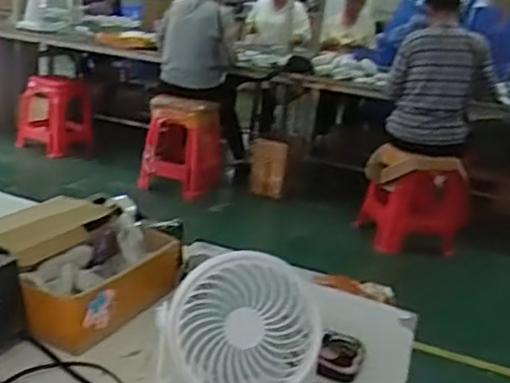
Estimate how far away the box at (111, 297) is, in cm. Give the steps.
Edge pixels: (28, 326), (182, 261)
Physical span ≈ 18.7 cm
Span in pixels = √((182 − 28)² + (326 − 261)²) = 167 px
Focal length ≈ 610 px
Distance from the camera = focal length × physical span ÷ span in pixels = 610 × 18.7 ÷ 167 = 68.3 cm
